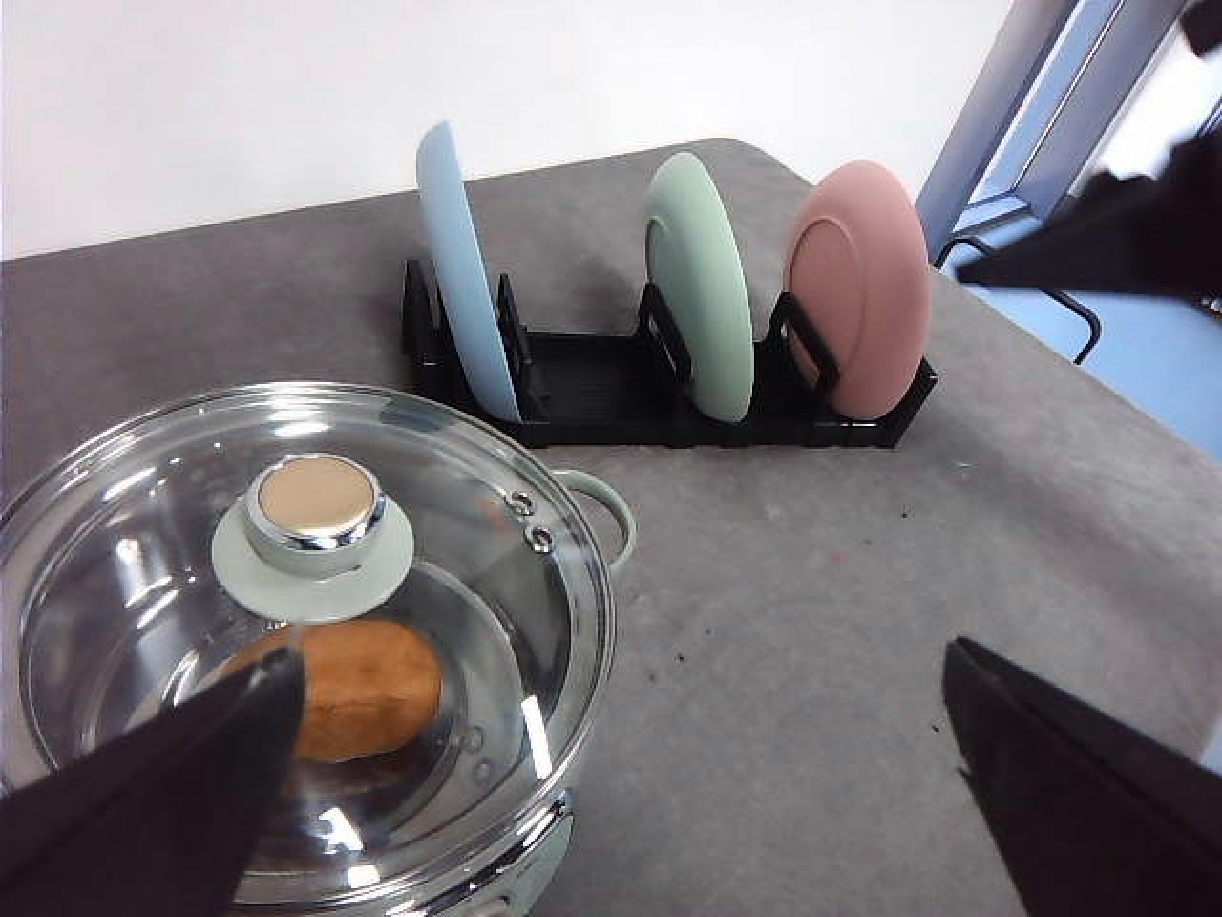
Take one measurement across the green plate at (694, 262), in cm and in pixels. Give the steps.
True span ≈ 19.1 cm
Edge pixels: (667, 161), (732, 421)
Span in pixels = sqrt((732 - 667)^2 + (421 - 161)^2) = 268 px
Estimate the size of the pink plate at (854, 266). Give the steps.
True span ≈ 17.3 cm
Edge pixels: (823, 179), (905, 389)
Span in pixels = sqrt((905 - 823)^2 + (389 - 179)^2) = 225 px
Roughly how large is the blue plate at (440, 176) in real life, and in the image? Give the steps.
True span ≈ 17.7 cm
Edge pixels: (426, 134), (495, 415)
Span in pixels = sqrt((495 - 426)^2 + (415 - 134)^2) = 289 px
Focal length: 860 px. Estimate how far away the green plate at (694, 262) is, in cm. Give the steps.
Distance = focal length * true span / span in pixels = 860 * 19.1 / 268 = 61.3 cm
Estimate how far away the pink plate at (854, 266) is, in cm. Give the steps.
Distance = focal length * true span / span in pixels = 860 * 17.3 / 225 = 66.1 cm
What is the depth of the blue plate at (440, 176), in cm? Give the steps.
Distance = focal length * true span / span in pixels = 860 * 17.7 / 289 = 52.7 cm
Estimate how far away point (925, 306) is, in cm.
61.0
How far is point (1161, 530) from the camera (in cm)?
76.1
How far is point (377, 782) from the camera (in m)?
0.405
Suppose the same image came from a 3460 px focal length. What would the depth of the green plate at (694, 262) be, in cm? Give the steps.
Distance = focal length * true span / span in pixels = 3460 * 19.1 / 268 = 246.6 cm
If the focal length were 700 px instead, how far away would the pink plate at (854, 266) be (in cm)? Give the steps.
Distance = focal length * true span / span in pixels = 700 * 17.3 / 225 = 53.8 cm
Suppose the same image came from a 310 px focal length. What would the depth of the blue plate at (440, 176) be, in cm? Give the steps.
Distance = focal length * true span / span in pixels = 310 * 17.7 / 289 = 19.0 cm
